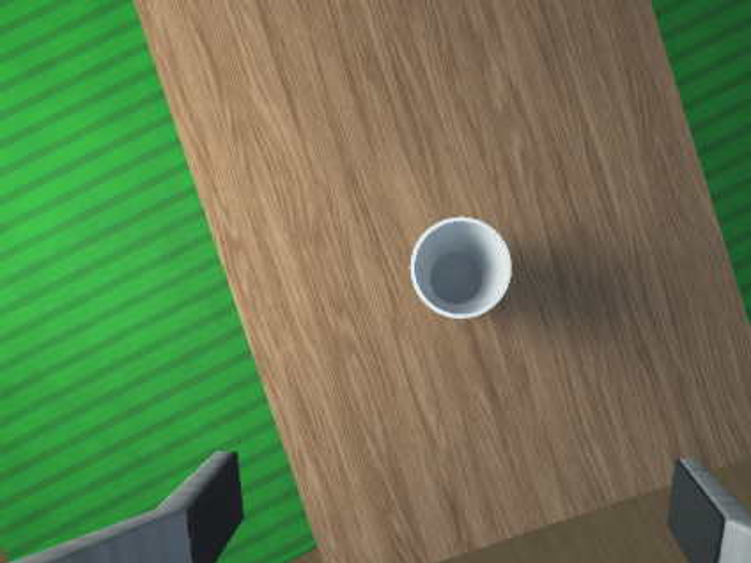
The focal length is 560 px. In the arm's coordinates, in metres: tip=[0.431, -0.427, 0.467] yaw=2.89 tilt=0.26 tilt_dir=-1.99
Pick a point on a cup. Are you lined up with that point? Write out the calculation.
Cup: at (461, 268)
Where the gripper would land: (439, 369)
Gap right in the image ≈ 0.020 m
Gap up in the image ≈ 0.093 m
Image right, in the arm's axes = (cos(yaw), sin(yaw)) = (cos(2.89), sin(2.89)) = (-0.969, 0.249)
Image up, in the arm's axes = (-sin(yaw), cos(yaw)) = (-0.249, -0.969)
Move = gap right * image right + gap up * image up = 0.020 * (-0.969, 0.249) + 0.093 * (-0.249, -0.969) = (-0.043, -0.085) m
New position = tip + move = (0.431, -0.427) + (-0.043, -0.085) = (0.388, -0.512) m
Length of the move = sqrt((-0.043)^2 + (-0.085)^2) = 0.095 m
Lined up (within 0.02 m)? 0.095 >= 0.02, so no
